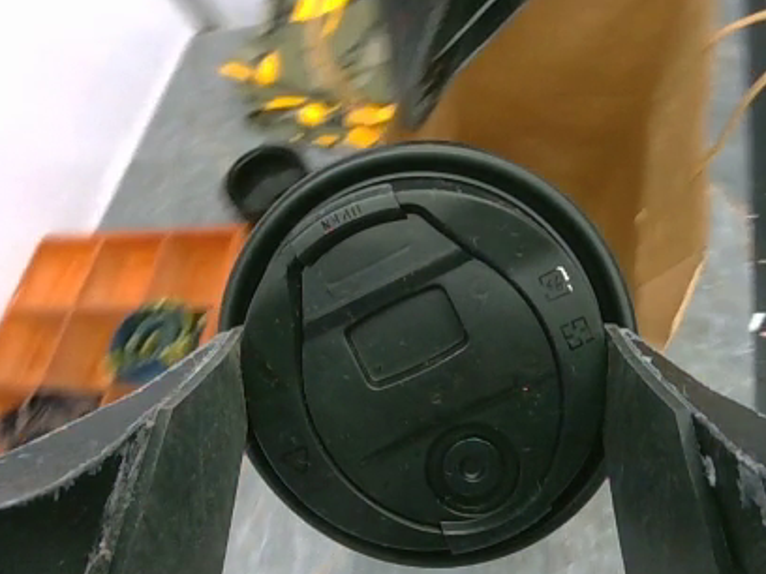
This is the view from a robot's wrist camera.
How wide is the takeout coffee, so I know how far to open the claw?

7.7 cm

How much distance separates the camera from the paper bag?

44.8 cm

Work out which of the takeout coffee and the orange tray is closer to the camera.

The takeout coffee

